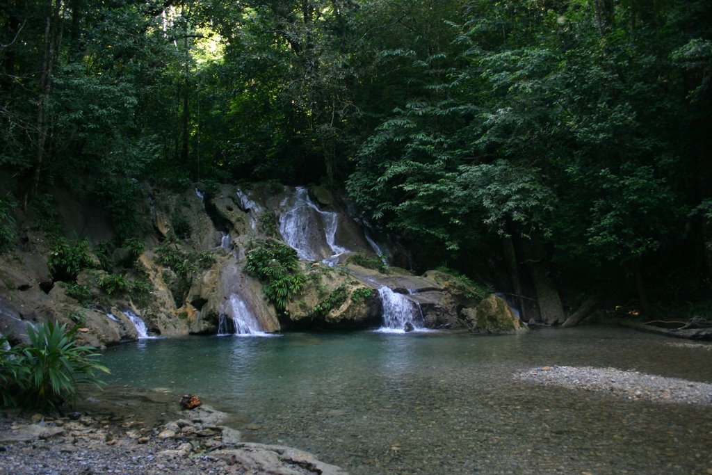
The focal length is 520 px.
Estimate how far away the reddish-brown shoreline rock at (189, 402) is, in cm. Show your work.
Edges: (180, 401), (201, 401)
Actual size ~ 31.1 cm
Apparent size = 201 - 180 = 21 px
Distance from the camera = focal length * actual size / apparent size = 520 * 31.1 / 21 = 770.1 cm
